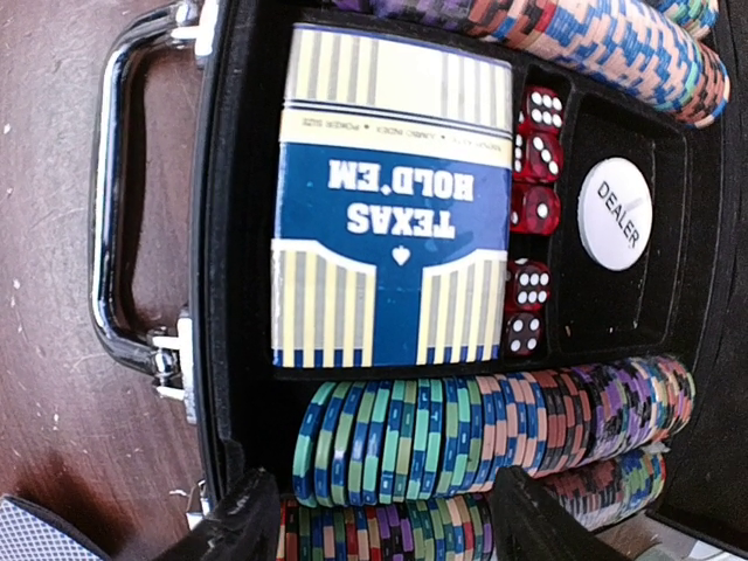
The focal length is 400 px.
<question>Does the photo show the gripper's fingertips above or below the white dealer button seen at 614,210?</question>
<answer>In the photo, the gripper's fingertips are below the white dealer button seen at 614,210.</answer>
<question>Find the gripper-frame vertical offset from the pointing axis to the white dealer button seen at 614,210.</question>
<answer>The gripper's vertical error to the white dealer button seen at 614,210, expressed in its own frame, is 55 millimeters up.</answer>
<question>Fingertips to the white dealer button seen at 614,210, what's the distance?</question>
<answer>About 135 millimeters from the white dealer button seen at 614,210.</answer>
